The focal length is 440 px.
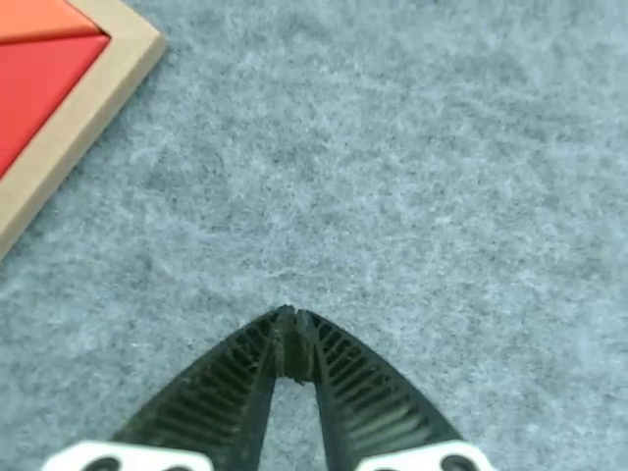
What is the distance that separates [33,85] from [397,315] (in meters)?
0.13

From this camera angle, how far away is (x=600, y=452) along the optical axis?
14.1cm

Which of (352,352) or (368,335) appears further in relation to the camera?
(368,335)

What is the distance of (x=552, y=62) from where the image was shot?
0.460 feet

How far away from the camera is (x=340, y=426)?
0.08 m

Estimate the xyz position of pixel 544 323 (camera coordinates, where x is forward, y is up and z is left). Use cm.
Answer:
(14.0, -2.8, -6.9)

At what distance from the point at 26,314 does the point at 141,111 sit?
0.231 ft

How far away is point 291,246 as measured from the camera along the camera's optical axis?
13.7 cm

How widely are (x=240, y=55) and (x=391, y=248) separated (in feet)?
0.25

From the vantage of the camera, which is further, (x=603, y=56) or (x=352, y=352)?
(x=603, y=56)

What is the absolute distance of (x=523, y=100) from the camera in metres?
0.14

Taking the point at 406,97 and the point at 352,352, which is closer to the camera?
the point at 352,352

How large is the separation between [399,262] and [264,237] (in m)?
0.04

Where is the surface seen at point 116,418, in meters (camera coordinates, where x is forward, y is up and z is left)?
(0.135, -0.056, 0.064)

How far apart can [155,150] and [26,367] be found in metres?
0.08

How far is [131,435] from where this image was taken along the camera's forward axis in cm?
7.7

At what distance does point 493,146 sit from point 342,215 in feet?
0.17

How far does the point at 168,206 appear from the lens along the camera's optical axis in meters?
0.14

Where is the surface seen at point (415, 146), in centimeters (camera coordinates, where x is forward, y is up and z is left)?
(13.9, 2.8, -2.8)

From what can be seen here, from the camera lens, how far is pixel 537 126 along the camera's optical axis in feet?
0.46

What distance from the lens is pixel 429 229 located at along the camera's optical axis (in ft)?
0.46
